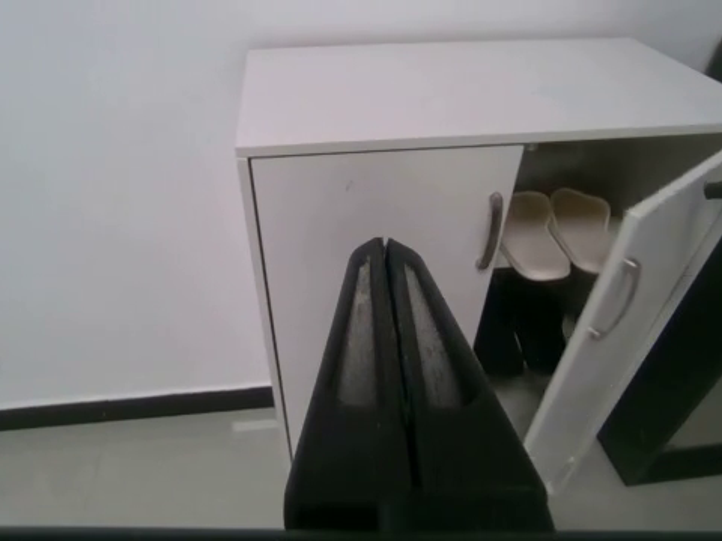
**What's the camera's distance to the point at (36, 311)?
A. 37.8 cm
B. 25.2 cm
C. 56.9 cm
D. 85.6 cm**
D. 85.6 cm

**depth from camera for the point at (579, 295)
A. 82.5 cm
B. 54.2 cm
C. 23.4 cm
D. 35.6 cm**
A. 82.5 cm

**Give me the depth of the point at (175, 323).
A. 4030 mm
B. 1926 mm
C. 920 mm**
C. 920 mm

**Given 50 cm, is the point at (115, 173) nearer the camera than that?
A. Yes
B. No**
B. No

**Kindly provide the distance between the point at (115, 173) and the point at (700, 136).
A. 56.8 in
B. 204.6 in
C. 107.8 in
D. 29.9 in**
D. 29.9 in

